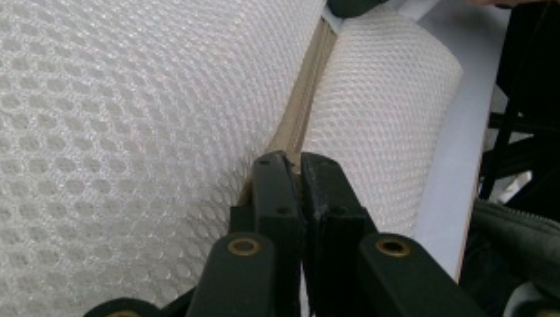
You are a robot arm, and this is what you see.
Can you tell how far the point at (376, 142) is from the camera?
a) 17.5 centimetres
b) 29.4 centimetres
a

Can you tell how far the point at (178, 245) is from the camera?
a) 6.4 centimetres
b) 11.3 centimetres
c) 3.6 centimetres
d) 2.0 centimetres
b

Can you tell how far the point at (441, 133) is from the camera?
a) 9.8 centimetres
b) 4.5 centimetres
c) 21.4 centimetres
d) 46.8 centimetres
c

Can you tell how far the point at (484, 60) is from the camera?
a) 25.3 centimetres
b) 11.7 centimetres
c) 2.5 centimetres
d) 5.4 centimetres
a

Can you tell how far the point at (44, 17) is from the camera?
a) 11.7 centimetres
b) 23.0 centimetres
a

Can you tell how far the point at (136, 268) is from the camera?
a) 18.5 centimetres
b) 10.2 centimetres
b

